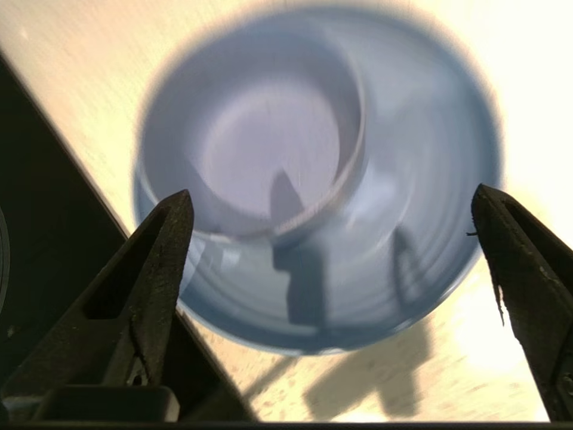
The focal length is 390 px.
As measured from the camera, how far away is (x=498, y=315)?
0.180 m

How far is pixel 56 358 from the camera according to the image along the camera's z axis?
65mm

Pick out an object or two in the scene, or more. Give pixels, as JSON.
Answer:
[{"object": "blue-grey bowl", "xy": [256, 137]}, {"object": "light blue oval plate", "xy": [424, 179]}]

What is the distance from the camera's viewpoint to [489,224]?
10.4 cm

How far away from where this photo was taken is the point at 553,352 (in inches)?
3.05

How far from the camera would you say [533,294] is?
83mm

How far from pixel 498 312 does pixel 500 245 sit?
10.2 cm

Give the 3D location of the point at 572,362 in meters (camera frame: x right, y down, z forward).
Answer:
(0.055, 0.028, 0.071)

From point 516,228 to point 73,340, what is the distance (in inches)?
3.86

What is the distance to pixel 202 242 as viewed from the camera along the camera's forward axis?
225mm

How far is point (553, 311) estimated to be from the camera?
0.076m

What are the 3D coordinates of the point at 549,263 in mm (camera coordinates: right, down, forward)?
(59, 11, 84)

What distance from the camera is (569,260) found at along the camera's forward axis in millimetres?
82
